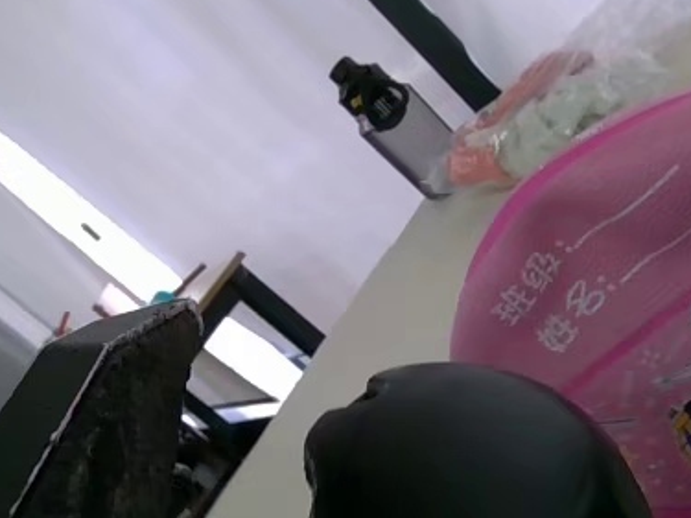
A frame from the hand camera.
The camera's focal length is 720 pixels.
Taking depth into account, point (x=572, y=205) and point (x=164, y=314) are 18.9 cm apart.
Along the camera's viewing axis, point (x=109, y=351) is 7.6 cm out.
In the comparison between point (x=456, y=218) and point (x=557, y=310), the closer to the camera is point (x=557, y=310).
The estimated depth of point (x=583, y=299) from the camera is 26.3 cm.
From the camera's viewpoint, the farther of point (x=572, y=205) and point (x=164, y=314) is point (x=572, y=205).
